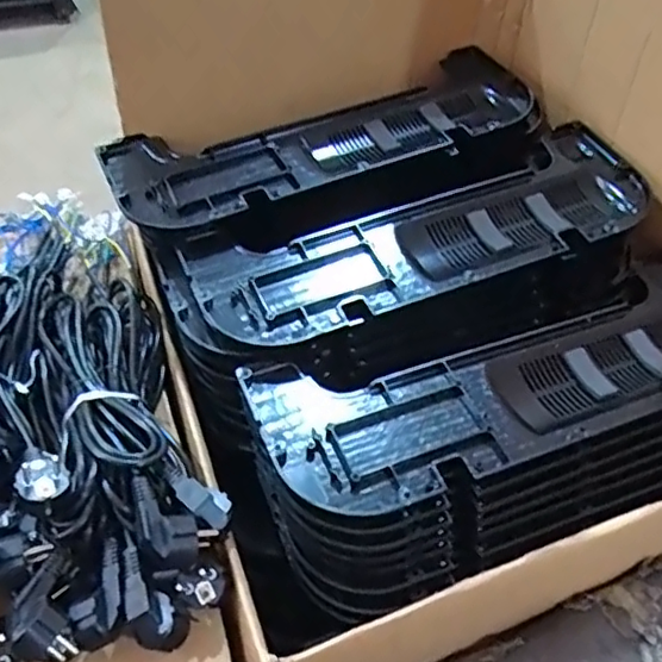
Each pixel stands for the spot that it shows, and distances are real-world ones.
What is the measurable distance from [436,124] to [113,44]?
1.127ft

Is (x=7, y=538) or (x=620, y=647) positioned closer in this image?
(x=7, y=538)

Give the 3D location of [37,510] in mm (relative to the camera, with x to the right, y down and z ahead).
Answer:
(-204, 125, 477)

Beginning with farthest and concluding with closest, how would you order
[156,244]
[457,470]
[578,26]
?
[578,26] > [156,244] > [457,470]

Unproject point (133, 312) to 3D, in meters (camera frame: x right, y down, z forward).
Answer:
(-0.185, -0.017, 0.643)

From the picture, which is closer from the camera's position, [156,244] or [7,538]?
[7,538]

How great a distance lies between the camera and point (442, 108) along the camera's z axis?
30.55 inches

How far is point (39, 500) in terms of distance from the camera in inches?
18.73

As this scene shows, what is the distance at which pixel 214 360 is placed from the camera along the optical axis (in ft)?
2.045

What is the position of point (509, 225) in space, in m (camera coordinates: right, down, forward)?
(0.182, -0.108, 0.700)

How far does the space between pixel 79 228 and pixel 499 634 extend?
1.969 ft

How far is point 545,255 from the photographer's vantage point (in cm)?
65.7

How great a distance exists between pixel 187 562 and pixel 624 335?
44.2 cm

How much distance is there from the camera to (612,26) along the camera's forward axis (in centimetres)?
71.6

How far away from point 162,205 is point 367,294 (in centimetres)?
22.9

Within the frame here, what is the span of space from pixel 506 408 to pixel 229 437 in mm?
250

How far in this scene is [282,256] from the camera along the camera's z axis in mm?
662

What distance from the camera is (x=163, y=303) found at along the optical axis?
2.133 feet

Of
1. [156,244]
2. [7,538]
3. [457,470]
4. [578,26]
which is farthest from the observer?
[578,26]

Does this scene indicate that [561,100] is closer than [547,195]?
No

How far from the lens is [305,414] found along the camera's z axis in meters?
0.571

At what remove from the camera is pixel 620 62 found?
72.3 centimetres

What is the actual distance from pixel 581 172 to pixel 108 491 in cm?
57.2
